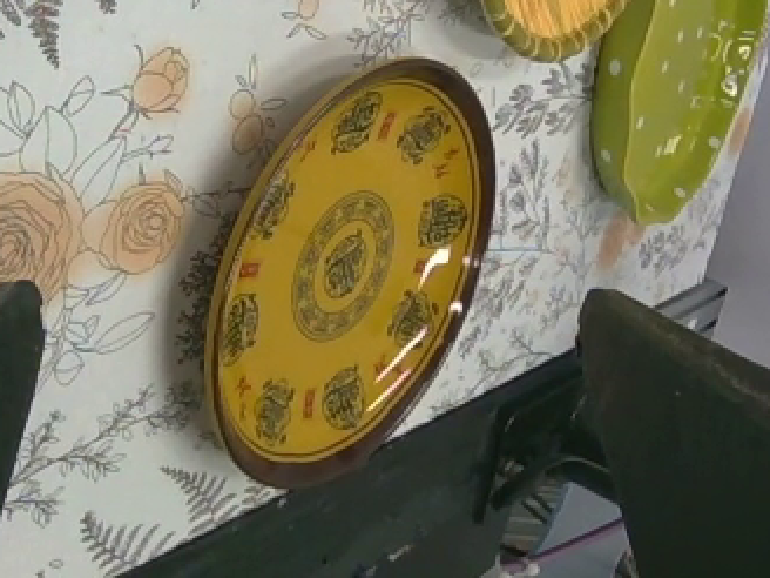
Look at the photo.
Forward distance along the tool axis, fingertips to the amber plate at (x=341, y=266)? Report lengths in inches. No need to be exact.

4 in

